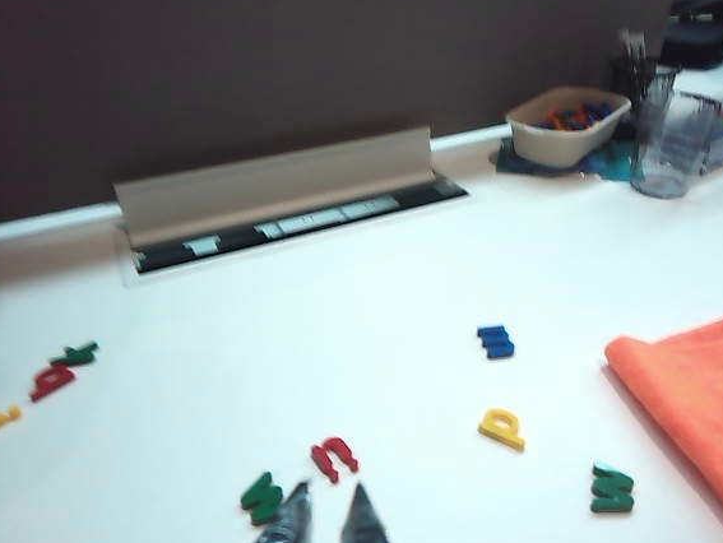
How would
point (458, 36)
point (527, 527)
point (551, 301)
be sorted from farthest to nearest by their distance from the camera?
point (458, 36) → point (551, 301) → point (527, 527)

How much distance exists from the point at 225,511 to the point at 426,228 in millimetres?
355

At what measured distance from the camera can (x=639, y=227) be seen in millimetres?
588

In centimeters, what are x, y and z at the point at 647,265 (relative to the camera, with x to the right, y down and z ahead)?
(26.5, -0.5, 52.9)

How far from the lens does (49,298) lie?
0.53 metres

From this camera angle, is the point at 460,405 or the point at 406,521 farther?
the point at 460,405

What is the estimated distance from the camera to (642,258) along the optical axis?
540 mm

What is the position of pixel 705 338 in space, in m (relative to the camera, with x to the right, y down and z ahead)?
(0.262, 0.051, 0.431)

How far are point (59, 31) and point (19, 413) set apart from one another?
0.35 meters

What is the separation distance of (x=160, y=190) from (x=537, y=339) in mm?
410

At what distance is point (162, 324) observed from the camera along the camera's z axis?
19.36 inches

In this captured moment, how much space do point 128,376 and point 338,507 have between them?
0.654ft

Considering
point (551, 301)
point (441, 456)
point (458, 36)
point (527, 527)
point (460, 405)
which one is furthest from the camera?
point (458, 36)

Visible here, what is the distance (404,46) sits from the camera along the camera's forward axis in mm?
677

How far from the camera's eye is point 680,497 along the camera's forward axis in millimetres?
330

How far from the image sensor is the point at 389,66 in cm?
68.4

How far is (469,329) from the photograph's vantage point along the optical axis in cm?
46.5

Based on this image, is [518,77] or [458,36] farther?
[518,77]

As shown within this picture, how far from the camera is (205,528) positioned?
332 mm

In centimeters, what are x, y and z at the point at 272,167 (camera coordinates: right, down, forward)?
(-9.9, -11.6, 64.9)

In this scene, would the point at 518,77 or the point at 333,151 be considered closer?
the point at 333,151

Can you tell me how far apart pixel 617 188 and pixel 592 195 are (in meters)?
0.04

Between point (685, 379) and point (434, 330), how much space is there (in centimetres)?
18.1
